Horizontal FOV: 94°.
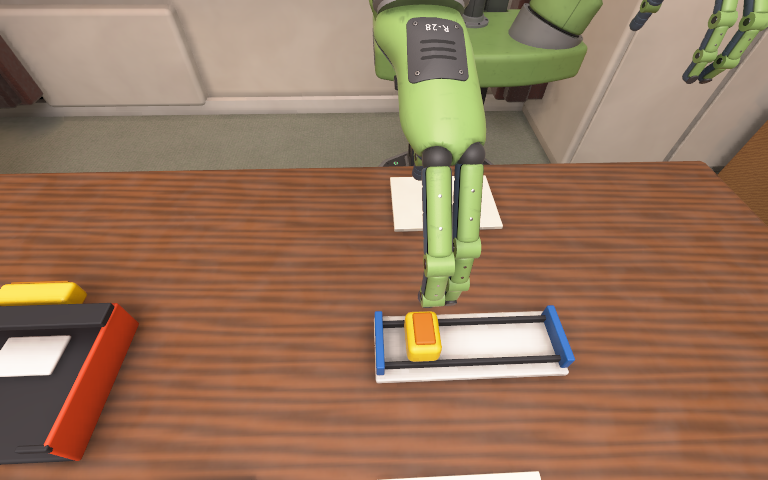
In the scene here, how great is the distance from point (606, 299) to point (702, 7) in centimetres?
146.5

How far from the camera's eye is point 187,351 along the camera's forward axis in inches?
18.12

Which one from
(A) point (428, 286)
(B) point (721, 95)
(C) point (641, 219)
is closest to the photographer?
(A) point (428, 286)

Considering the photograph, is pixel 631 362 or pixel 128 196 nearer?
pixel 631 362

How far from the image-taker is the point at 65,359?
443 mm

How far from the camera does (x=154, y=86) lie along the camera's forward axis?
2.070 m

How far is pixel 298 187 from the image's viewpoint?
66.2 centimetres

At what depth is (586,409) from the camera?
0.422 metres

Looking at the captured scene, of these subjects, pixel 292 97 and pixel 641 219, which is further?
pixel 292 97

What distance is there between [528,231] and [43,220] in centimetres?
80.5

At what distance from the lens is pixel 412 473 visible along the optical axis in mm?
379

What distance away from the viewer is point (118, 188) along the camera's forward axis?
65.4 centimetres

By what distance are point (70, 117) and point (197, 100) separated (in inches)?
31.68

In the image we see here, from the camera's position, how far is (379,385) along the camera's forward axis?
17.17 inches

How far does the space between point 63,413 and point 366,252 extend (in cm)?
38.9

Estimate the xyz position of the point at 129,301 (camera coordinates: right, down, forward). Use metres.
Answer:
(-0.355, 0.086, 0.506)

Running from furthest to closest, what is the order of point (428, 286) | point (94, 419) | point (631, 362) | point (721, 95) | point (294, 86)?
point (294, 86)
point (721, 95)
point (631, 362)
point (94, 419)
point (428, 286)

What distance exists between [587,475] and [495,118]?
217.8 centimetres

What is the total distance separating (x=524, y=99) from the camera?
196.5 centimetres

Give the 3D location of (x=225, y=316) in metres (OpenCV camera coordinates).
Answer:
(-0.216, 0.104, 0.493)

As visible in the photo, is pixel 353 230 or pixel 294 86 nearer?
pixel 353 230

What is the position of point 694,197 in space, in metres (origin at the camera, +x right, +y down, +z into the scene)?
(0.565, -0.077, 0.658)

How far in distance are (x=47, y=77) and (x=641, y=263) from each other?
284.1 cm
